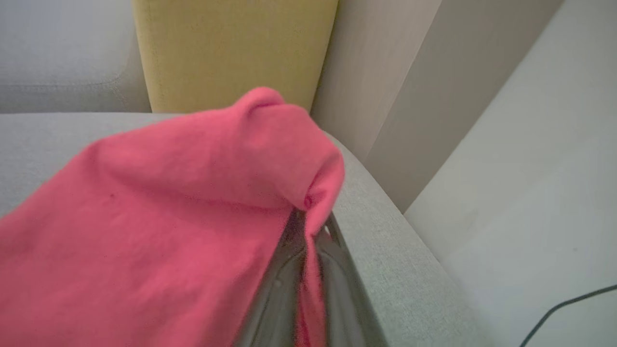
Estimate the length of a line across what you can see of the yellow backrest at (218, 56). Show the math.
Actual span ≈ 30.5 cm
Edge pixels: (140, 56), (325, 56)
Span in the image = 325 − 140 = 185 px
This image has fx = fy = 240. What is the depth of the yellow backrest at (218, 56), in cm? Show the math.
Depth = focal length × actual span ÷ span in the image = 240 × 30.5 ÷ 185 = 39.6 cm
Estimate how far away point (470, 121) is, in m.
0.452
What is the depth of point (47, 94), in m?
0.350
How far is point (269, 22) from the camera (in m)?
0.355
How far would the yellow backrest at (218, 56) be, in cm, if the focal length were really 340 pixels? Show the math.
Depth = focal length × actual span ÷ span in the image = 340 × 30.5 ÷ 185 = 56.1 cm
